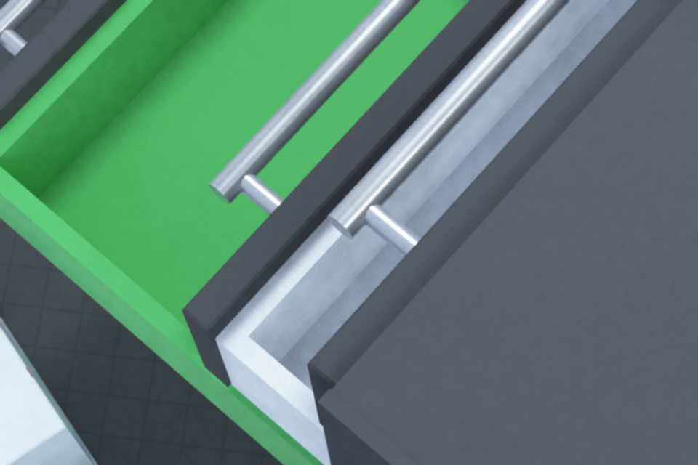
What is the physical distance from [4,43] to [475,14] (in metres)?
0.24

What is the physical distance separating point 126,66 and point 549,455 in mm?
357

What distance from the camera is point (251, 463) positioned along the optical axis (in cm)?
108.9

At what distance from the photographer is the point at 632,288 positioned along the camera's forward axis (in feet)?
2.08

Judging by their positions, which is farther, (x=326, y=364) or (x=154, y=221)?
(x=154, y=221)

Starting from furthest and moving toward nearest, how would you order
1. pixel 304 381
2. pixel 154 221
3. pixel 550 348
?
pixel 154 221 → pixel 304 381 → pixel 550 348

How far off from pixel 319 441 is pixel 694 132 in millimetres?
193

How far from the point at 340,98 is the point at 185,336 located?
5.96 inches

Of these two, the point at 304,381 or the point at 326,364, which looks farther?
the point at 304,381

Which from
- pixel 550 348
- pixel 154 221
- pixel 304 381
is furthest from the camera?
pixel 154 221

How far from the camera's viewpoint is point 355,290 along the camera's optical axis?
2.698 feet

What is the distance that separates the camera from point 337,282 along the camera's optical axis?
0.81 metres

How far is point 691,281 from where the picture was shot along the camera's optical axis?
0.63 m

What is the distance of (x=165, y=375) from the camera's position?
3.623 feet

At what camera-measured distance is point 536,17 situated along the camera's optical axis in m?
0.71

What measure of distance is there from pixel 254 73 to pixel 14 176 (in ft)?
0.39

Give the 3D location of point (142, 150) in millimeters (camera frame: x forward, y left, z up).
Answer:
(939, 89, 35)

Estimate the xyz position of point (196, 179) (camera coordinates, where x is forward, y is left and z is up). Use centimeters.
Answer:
(93.4, 6.5, 2.3)

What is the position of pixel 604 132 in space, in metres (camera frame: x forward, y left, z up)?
(0.648, -0.076, 0.030)

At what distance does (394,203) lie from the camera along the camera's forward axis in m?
0.79

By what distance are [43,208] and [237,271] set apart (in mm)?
149

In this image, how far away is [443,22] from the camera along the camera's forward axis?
952mm
